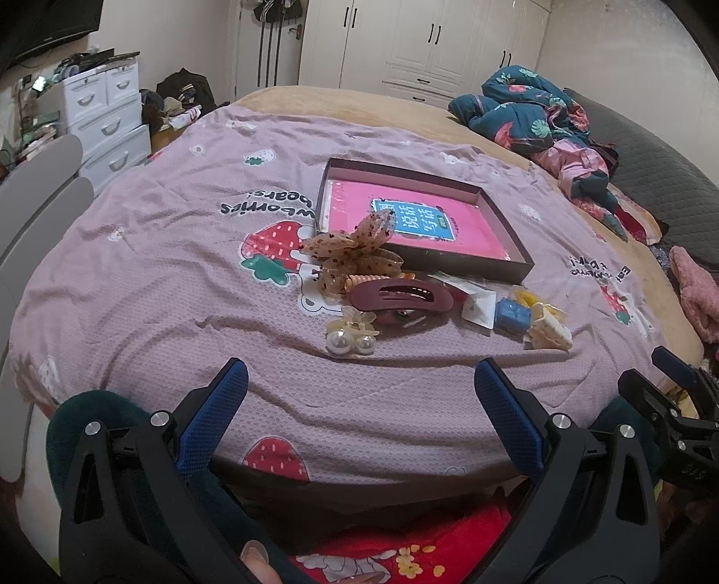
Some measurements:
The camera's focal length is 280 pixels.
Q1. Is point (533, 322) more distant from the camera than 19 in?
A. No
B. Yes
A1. A.

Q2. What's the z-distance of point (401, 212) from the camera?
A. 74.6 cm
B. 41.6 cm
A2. B.

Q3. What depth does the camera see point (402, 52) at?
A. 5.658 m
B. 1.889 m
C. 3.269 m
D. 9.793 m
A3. B.

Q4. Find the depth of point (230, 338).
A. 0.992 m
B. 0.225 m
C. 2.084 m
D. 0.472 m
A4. B.

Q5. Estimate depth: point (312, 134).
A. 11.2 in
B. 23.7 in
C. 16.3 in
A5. B.

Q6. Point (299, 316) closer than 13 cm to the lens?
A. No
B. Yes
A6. A.

